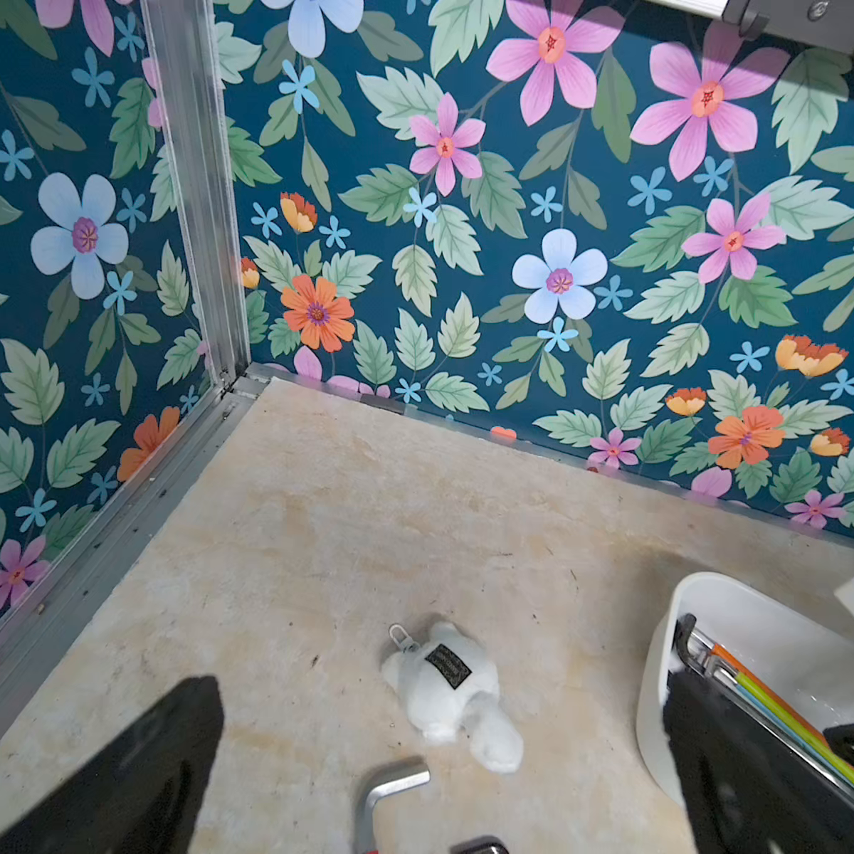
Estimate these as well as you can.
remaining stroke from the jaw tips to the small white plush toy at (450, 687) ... 150 mm
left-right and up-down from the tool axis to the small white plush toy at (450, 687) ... 2 mm to the left and 201 mm down
